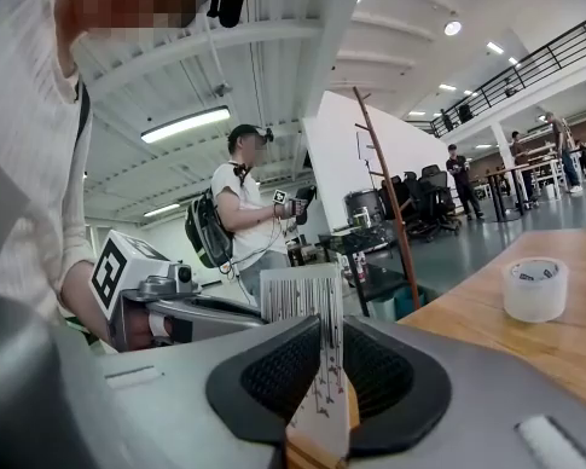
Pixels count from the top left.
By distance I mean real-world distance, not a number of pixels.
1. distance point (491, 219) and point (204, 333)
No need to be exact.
3.7 m.
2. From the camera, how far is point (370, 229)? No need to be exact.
1.3 m.
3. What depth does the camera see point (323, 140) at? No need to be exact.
2.6 m.
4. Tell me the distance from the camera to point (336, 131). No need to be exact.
2.7 m.
